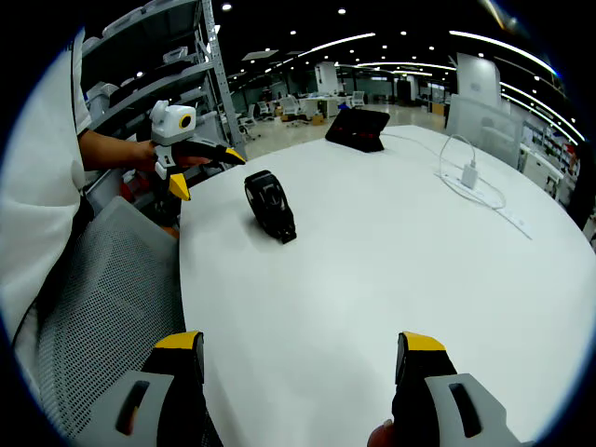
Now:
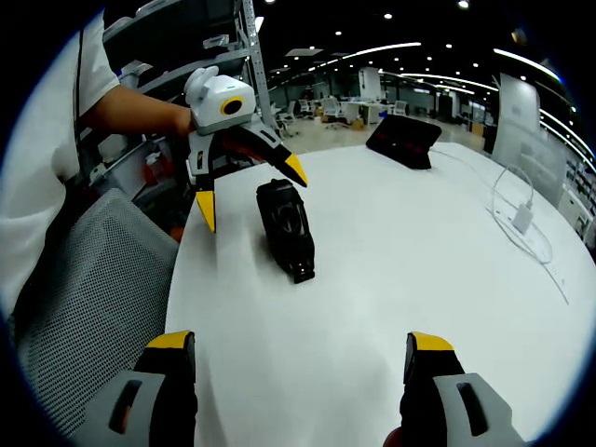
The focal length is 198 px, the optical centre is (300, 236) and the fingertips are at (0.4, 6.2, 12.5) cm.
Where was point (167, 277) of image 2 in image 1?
[172, 268]
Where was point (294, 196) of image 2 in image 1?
[274, 180]
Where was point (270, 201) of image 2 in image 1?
[256, 186]
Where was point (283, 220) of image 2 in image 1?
[269, 196]
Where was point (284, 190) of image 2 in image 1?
[265, 177]
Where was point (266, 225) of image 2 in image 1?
[254, 206]
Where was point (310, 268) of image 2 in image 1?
[292, 230]
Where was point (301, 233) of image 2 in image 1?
[282, 206]
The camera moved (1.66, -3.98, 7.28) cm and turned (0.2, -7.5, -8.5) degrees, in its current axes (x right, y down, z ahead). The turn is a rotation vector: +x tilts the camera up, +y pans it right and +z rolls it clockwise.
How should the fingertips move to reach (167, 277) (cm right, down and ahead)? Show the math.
In image 1: (172, 268)
Lens distortion: too large to triangulate
Depth by eye ≈ 26.4 cm
Right of the camera ≈ -21.8 cm
Down from the camera ≈ 6.8 cm
From the fingertips = (right, down, depth) - fingertips = (-21.8, 6.8, 26.4) - (0.4, 6.2, 12.5) = (-22.2, 0.6, 13.9) cm
Is that point where the fingertips would close? no
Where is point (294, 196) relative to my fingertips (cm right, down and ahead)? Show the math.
In image 1: (274, 180)
Lens distortion: too large to triangulate
Depth by eye ≈ 21.3 cm
Right of the camera = (x - centre x) × depth / focal length = (294 - 300) × 21.3 / 198 = -0.6 cm
Down from the camera = (y - centre y) × depth / focal length = (196 - 236) × 21.3 / 198 = -4.3 cm
From the fingertips = (right, down, depth) - fingertips = (-0.6, -4.3, 21.3) - (0.4, 6.2, 12.5) = (-1.0, -10.5, 8.8) cm
Is that point where the fingertips would close? no
